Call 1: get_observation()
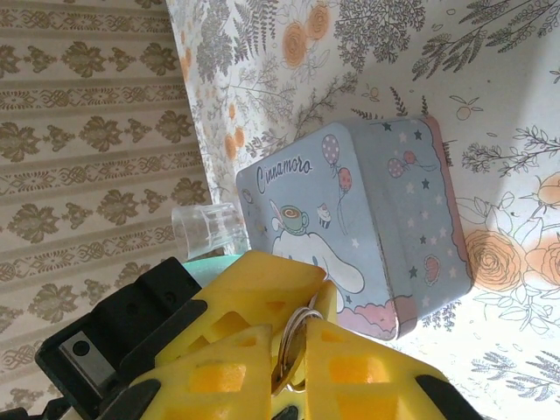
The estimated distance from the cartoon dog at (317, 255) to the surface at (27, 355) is 591 mm.
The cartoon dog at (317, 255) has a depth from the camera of 235 mm.
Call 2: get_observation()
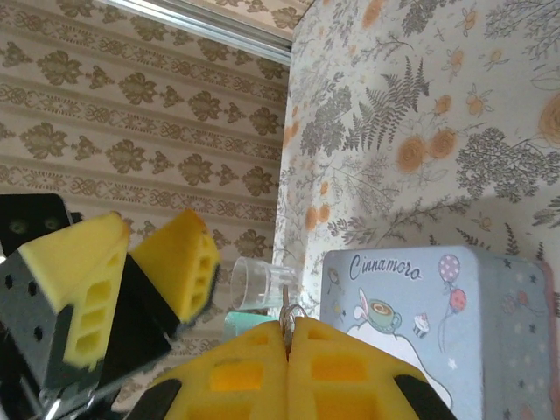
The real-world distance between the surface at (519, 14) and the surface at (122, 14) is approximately 698 mm.
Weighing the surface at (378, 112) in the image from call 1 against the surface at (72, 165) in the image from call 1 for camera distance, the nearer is the surface at (378, 112) in the image from call 1.
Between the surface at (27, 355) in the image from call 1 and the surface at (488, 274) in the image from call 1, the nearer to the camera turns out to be the surface at (488, 274) in the image from call 1.
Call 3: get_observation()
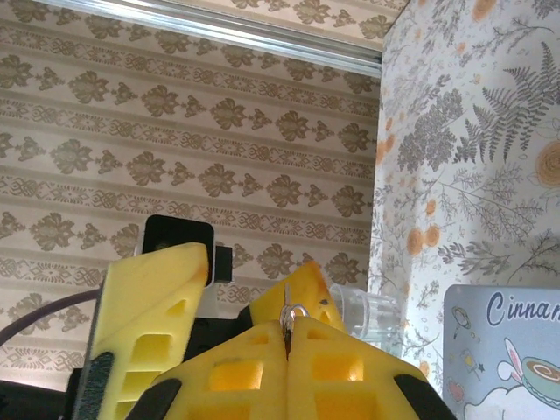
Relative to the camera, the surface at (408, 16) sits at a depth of 598 mm.
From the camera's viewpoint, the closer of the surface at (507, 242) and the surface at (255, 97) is the surface at (507, 242).
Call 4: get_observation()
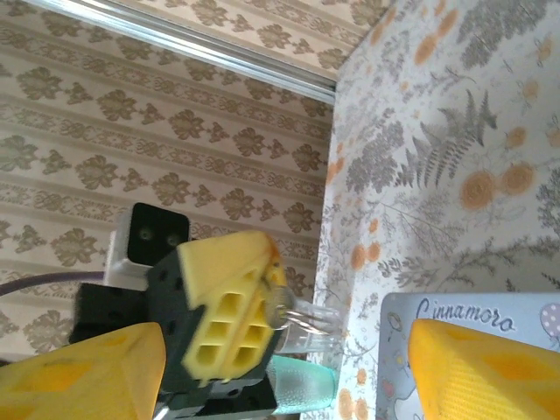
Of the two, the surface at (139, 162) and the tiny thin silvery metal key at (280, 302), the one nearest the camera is the tiny thin silvery metal key at (280, 302).
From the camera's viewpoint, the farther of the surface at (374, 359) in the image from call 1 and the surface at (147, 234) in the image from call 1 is the surface at (147, 234) in the image from call 1.
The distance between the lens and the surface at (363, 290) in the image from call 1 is 200 mm.
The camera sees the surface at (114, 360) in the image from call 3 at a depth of 95 mm.
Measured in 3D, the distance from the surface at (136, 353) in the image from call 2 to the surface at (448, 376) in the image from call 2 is 179 mm.
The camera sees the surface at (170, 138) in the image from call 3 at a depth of 669 mm.
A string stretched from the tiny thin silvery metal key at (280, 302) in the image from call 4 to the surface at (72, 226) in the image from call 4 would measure 588 mm.
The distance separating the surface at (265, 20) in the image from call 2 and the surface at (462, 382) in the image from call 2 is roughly 764 mm.
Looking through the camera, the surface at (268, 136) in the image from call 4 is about 763 mm away.
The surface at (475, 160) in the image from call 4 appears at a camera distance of 342 mm.
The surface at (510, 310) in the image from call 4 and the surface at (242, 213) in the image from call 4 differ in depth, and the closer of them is the surface at (510, 310) in the image from call 4.
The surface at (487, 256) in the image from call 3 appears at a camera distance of 340 mm.
